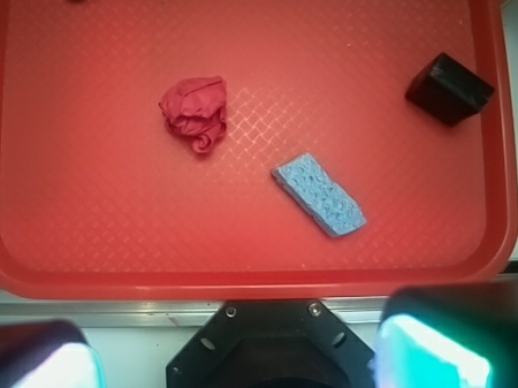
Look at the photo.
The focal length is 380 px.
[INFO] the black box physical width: 0.049 metres
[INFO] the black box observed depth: 0.254 metres
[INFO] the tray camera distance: 0.283 metres
